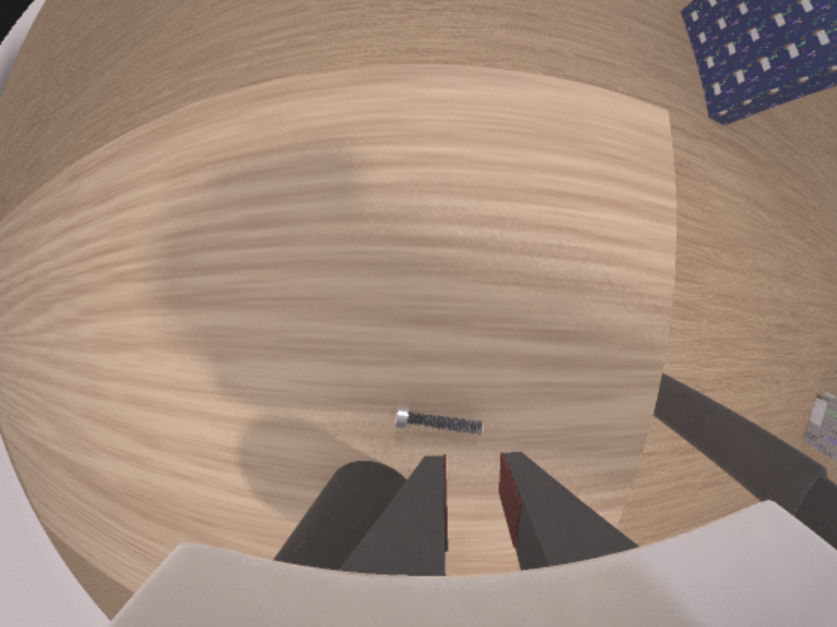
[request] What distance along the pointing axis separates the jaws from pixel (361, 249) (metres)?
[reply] 0.054 metres in the pointing direction.
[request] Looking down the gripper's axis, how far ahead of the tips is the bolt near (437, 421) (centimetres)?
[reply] Approximately 5.1 centimetres.
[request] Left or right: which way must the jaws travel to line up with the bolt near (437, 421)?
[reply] Left, no doubt.
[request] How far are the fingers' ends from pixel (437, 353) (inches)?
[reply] 2.7 inches.
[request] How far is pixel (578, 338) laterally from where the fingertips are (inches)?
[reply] 2.4 inches right to line up with pixel (578, 338).
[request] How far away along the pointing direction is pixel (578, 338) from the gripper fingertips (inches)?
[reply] Close to 2.3 inches.
